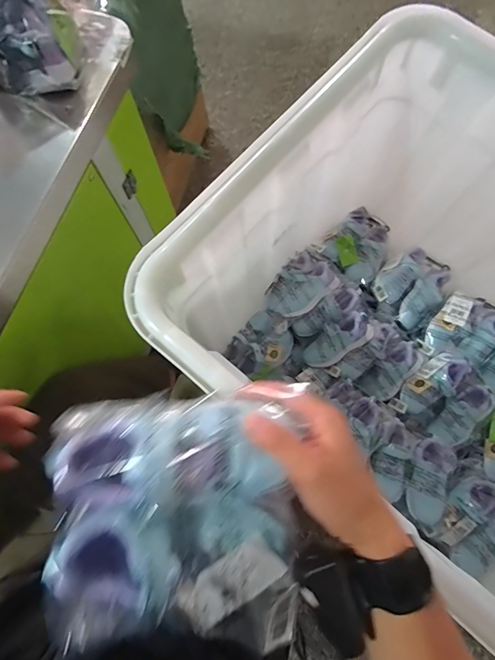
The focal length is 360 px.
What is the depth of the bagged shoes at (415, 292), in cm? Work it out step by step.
Edges: (432, 259), (387, 318)
Real size ≈ 19.9 cm
Size in the image = √((432 − 387)² + (318 − 259)²) = 74 px
Depth = focal length × real size ÷ size in the image = 360 × 19.9 ÷ 74 = 96.8 cm
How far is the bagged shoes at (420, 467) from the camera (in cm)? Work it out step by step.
Edges: (371, 454), (445, 511)
Real size ≈ 21.5 cm
Size in the image = √((445 − 371)² + (511 − 454)²) = 93 px
Depth = focal length × real size ÷ size in the image = 360 × 21.5 ÷ 93 = 83.2 cm
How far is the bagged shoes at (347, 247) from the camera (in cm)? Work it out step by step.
Edges: (327, 234), (376, 275)
Real size ≈ 17.7 cm
Size in the image = √((376 − 327)² + (275 − 234)²) = 64 px
Depth = focal length × real size ÷ size in the image = 360 × 17.7 ÷ 64 = 99.6 cm
